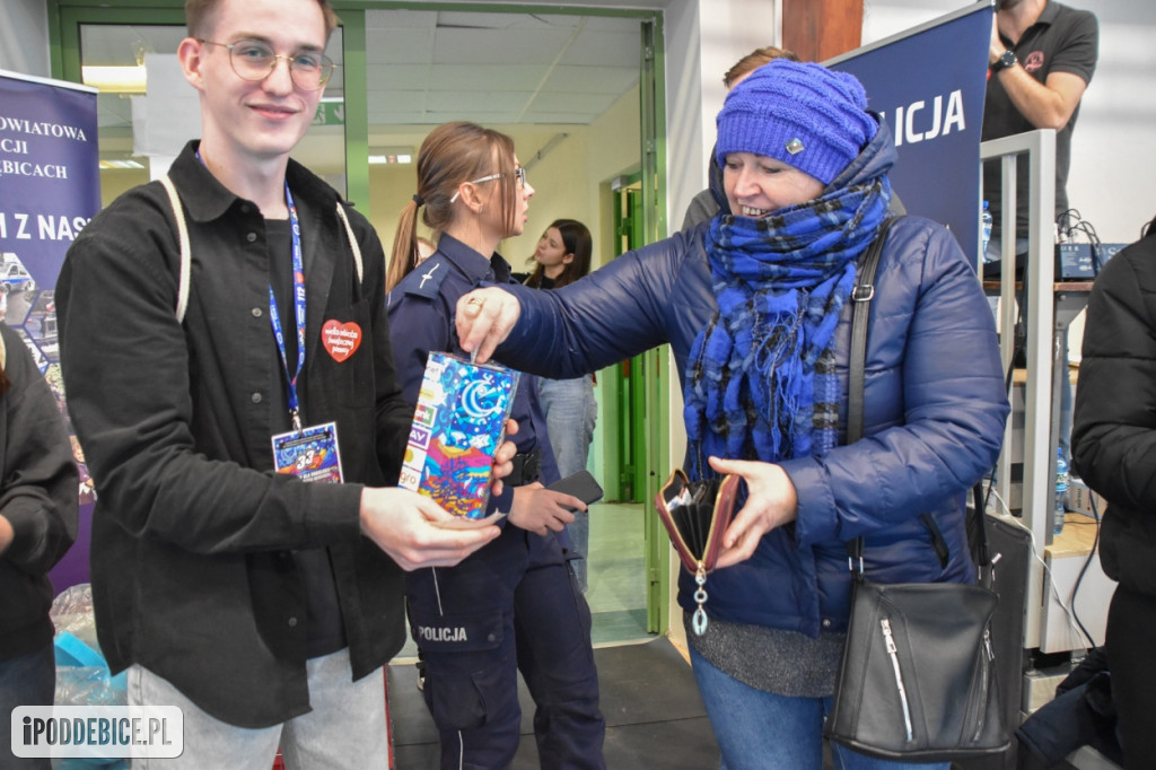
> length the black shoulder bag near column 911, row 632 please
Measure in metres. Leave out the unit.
0.82
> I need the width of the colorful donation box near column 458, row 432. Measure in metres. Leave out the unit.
0.13
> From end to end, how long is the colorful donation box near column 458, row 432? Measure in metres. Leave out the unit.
0.21
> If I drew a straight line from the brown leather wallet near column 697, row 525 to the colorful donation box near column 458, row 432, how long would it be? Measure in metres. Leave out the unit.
0.39
